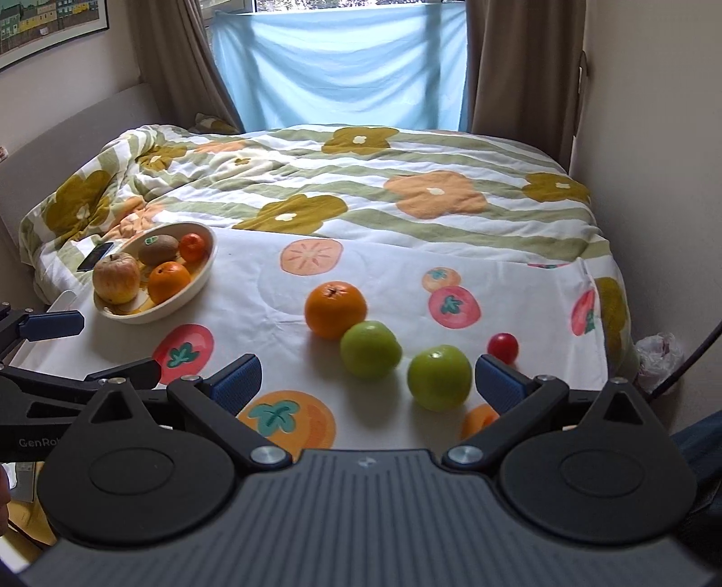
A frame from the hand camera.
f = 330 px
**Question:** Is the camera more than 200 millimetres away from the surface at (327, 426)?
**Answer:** Yes

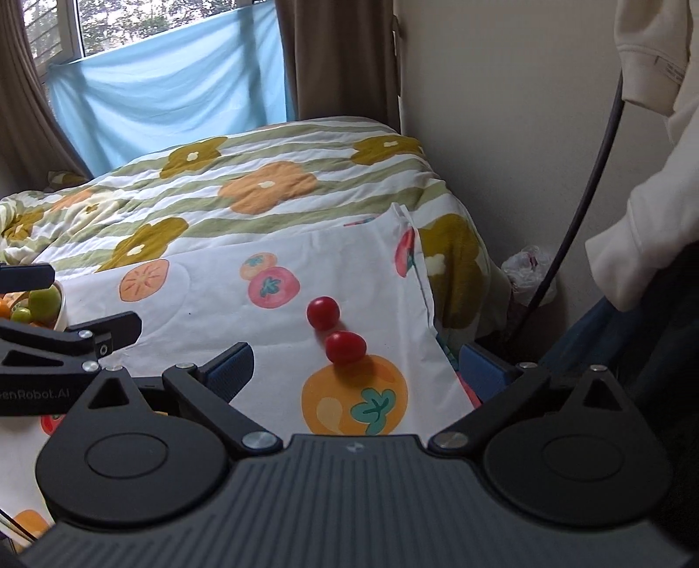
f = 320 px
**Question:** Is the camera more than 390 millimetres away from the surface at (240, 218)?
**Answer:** Yes

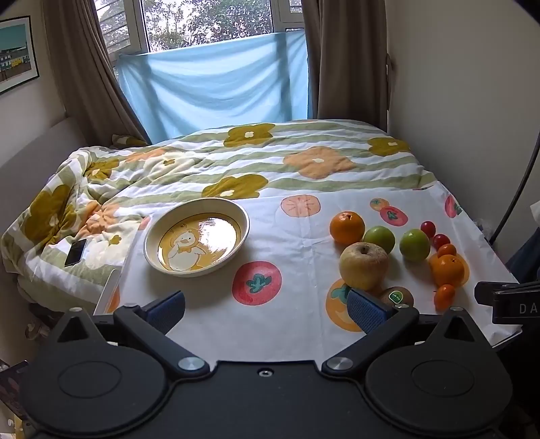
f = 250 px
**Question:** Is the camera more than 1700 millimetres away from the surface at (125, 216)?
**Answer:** No

